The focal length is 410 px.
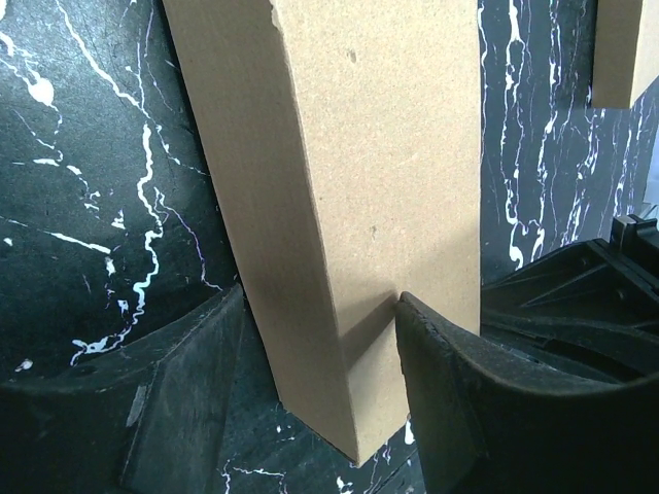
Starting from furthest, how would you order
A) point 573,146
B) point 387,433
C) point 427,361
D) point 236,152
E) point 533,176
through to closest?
point 573,146 → point 533,176 → point 387,433 → point 236,152 → point 427,361

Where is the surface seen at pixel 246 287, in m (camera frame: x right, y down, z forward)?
(-0.030, 0.015, 0.163)

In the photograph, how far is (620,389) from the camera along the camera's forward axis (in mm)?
41

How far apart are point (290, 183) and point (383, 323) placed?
0.207 feet

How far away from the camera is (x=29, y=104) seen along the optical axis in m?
0.109

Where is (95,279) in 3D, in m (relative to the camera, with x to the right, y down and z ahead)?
(-0.074, 0.010, 0.130)

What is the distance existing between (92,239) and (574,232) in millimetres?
442

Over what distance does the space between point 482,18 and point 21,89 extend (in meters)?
0.229

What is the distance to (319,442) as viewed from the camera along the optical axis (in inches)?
8.96

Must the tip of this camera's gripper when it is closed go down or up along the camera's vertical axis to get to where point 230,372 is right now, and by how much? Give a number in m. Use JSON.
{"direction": "down", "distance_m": 0.021}

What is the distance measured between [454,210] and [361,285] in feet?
0.176

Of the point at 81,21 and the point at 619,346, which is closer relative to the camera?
the point at 81,21

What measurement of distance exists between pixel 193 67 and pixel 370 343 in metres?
0.107

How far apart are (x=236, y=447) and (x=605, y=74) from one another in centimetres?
40.0

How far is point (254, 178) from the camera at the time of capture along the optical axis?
0.124 m

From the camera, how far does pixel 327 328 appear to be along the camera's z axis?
5.22 inches

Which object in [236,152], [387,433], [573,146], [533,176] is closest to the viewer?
[236,152]

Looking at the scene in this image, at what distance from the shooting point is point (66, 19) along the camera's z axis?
0.109 m

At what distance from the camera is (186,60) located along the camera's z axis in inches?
4.85

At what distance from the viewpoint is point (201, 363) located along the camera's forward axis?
0.326 ft

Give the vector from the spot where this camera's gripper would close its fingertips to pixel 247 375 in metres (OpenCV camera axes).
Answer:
(-0.032, 0.037, 0.032)

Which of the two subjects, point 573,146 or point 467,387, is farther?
point 573,146

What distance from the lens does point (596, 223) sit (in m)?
0.461

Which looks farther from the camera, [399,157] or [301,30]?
[399,157]

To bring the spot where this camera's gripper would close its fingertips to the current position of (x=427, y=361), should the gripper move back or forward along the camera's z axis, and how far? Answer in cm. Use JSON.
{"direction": "back", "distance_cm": 4.7}

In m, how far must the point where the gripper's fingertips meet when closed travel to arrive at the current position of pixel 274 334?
0.028

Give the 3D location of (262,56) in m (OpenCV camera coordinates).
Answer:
(-0.015, -0.048, 0.099)
